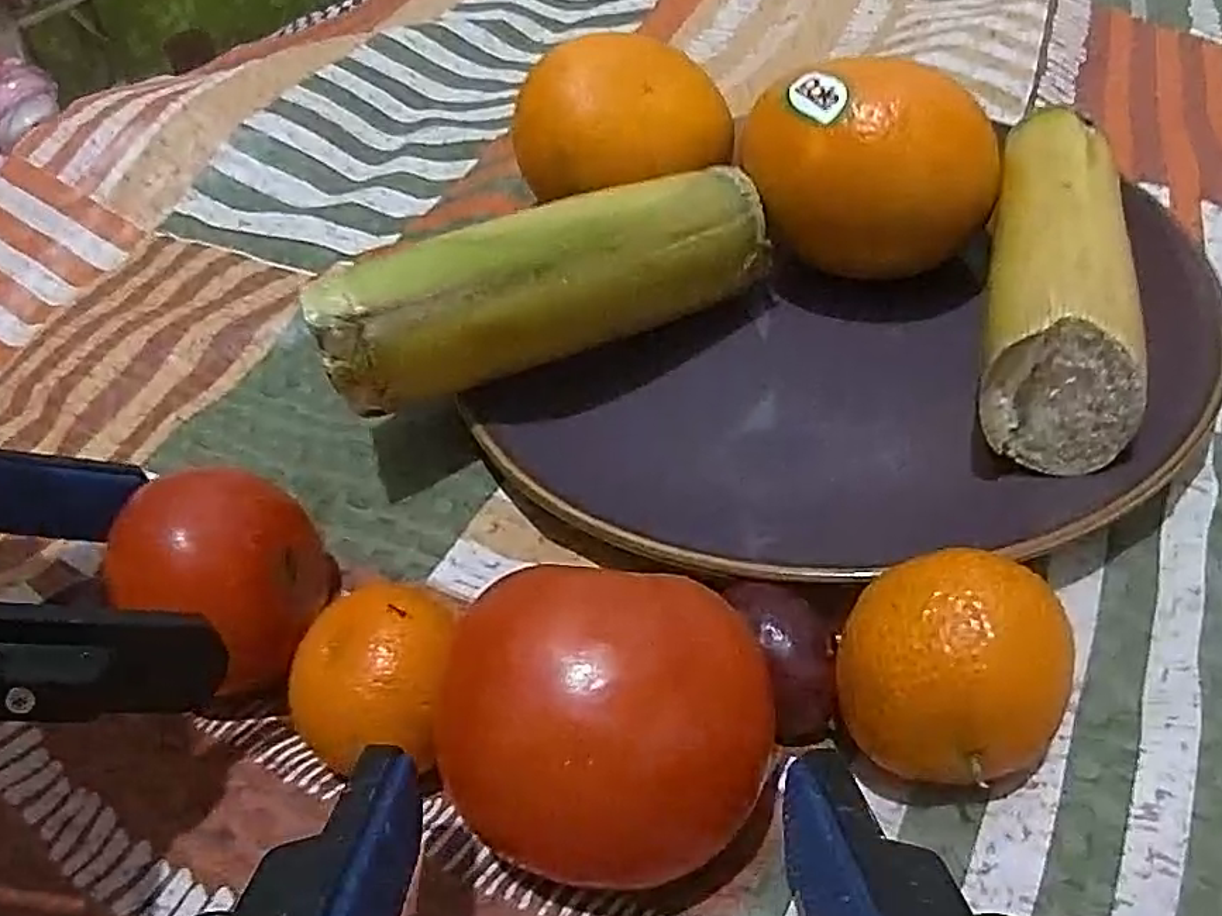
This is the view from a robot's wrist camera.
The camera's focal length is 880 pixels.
The larger tomato at (x=602, y=723) is the target. Which way does the dark small fruit at (x=790, y=627) have to move in the image to reach it, right or left?
(1) left
(2) right
(1) left
Is the larger tomato at (x=602, y=723) too wide to fit between the fingers when they open to 0.072 metres?
(1) No
(2) Yes
(1) No
In the wrist camera image, does the larger tomato at (x=602, y=723) need to be moved right or left to be at the dark purple plate at (x=790, y=431)?
(1) left
(2) right
(2) right
Would carrying the larger tomato at (x=602, y=723) to the dark purple plate at (x=790, y=431) move it farther from the camera or closer to the camera?
(1) farther
(2) closer
(1) farther
Determine whether the dark purple plate at (x=790, y=431) is down or up from the larger tomato at (x=602, y=723) in the image.
(1) down
(2) up
(2) up
In the wrist camera image, which vertical direction is the dark purple plate at (x=790, y=431) from the dark small fruit at (x=790, y=627)? Choose down or up.
(1) up
(2) down
(1) up
